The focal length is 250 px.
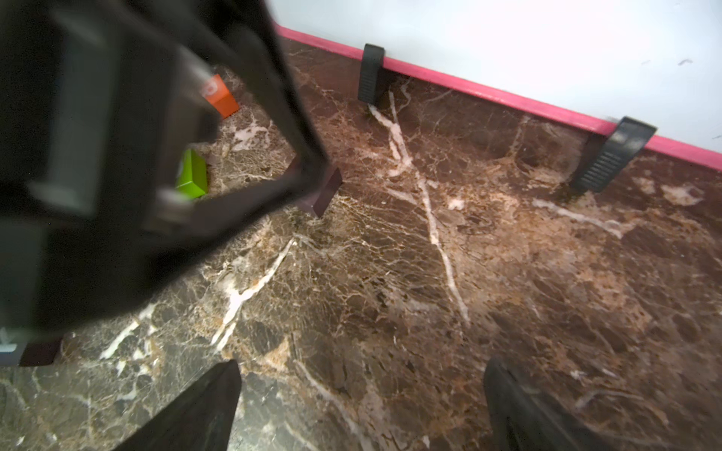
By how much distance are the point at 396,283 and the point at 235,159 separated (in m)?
0.15

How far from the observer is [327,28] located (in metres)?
0.17

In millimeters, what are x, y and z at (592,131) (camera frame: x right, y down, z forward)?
(121, -48, 129)

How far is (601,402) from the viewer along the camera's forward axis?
4.18 inches

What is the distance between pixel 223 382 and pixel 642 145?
193mm

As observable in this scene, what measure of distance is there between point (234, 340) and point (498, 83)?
199mm

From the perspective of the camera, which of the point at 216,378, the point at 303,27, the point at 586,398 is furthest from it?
the point at 303,27

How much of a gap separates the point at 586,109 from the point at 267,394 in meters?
0.21

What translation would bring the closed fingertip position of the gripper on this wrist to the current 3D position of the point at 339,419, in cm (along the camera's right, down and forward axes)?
(-0.9, 3.2, 2.4)

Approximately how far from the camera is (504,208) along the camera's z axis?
143 millimetres

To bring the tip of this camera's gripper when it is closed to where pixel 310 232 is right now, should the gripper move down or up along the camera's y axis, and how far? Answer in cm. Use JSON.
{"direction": "up", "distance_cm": 5.0}

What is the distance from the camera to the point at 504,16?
0.13 m

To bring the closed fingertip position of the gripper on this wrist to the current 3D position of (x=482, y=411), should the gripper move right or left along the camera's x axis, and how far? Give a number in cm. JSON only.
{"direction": "right", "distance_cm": 5.5}

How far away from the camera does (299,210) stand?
16.4 cm

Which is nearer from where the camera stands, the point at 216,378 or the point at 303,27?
the point at 216,378

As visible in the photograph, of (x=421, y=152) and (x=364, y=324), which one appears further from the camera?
(x=421, y=152)

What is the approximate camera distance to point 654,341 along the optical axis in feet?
0.36

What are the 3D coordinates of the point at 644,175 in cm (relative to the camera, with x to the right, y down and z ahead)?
(15.6, -2.9, 13.7)

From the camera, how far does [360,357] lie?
12.8 cm

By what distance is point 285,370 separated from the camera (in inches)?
5.16

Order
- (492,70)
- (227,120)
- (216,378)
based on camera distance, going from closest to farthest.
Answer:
1. (216,378)
2. (492,70)
3. (227,120)

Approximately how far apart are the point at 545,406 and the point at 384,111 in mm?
172

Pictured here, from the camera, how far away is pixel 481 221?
14.2 cm

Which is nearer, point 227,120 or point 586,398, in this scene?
point 586,398

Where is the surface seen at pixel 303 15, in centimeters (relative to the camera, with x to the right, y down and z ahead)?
(-3.8, -14.4, 18.1)

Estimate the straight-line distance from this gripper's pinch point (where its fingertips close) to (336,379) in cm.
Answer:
3.7

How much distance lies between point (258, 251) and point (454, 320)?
0.390ft
